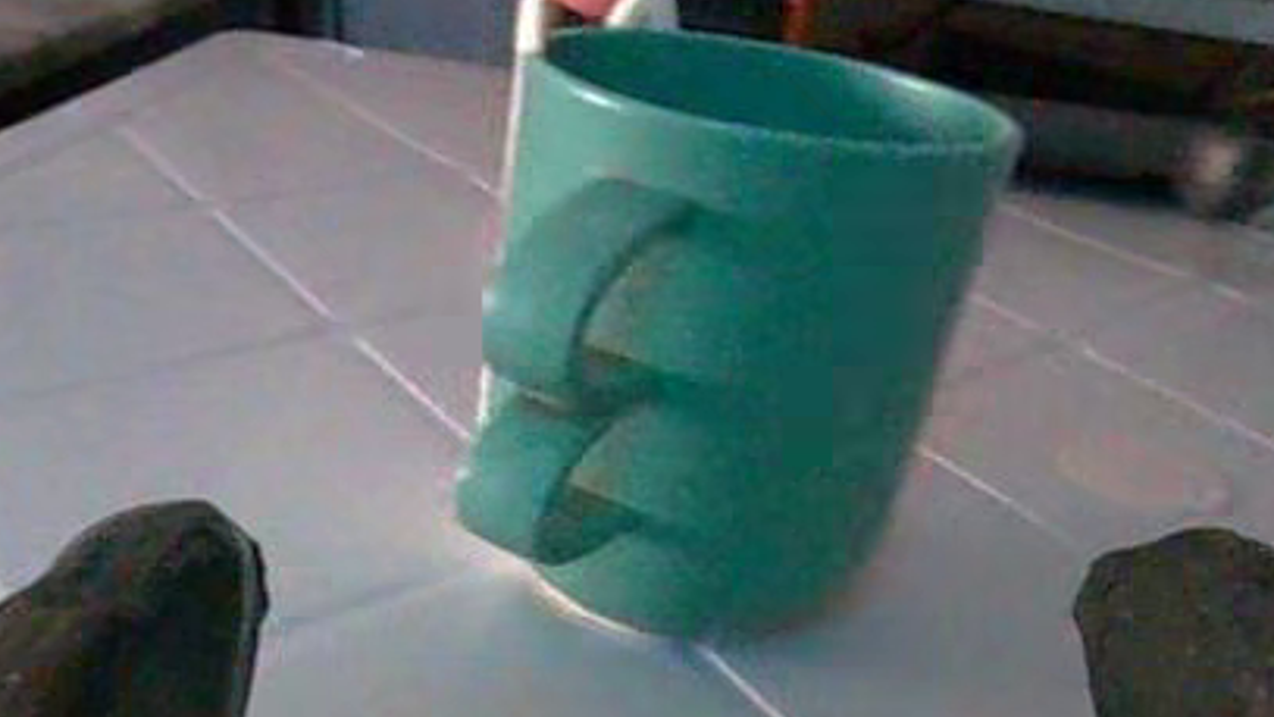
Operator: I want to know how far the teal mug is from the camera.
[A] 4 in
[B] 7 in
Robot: [B]
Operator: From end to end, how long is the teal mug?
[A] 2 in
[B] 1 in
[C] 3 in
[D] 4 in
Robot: [D]
